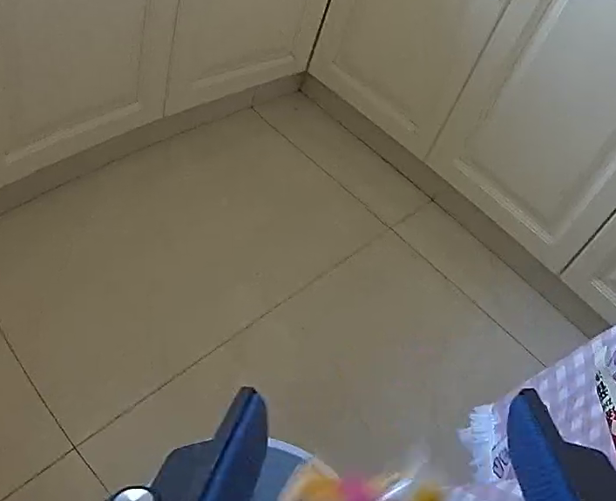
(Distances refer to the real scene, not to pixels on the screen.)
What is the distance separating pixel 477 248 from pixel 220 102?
69.2cm

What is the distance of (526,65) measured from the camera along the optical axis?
93.7cm

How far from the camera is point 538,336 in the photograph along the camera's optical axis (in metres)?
1.078

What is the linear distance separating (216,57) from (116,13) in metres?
0.301

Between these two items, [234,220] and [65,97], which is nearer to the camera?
[65,97]

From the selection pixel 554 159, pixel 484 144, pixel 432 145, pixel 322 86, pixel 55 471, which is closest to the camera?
pixel 55 471

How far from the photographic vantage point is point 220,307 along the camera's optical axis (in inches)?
37.50

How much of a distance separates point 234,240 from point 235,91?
0.393 metres

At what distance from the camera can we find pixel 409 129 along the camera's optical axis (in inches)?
48.05

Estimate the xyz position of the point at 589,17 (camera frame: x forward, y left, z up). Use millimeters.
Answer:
(801, -486, 423)

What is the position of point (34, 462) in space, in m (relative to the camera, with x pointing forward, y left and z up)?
(0.694, 0.424, -0.309)

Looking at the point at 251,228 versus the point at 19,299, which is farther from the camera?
the point at 251,228

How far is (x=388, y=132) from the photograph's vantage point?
4.156 ft

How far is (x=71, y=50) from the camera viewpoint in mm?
811

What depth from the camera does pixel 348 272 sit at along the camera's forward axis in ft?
3.523

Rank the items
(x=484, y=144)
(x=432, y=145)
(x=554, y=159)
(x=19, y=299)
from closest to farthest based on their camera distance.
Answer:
(x=19, y=299)
(x=554, y=159)
(x=484, y=144)
(x=432, y=145)

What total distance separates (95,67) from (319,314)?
61.6 centimetres

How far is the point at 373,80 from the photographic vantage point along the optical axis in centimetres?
123.1

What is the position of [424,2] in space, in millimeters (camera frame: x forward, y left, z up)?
(1033, -232, 526)

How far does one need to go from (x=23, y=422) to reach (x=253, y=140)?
0.802 m

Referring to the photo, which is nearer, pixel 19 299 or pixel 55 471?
pixel 55 471

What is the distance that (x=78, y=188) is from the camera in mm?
1034

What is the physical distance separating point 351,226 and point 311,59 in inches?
19.15
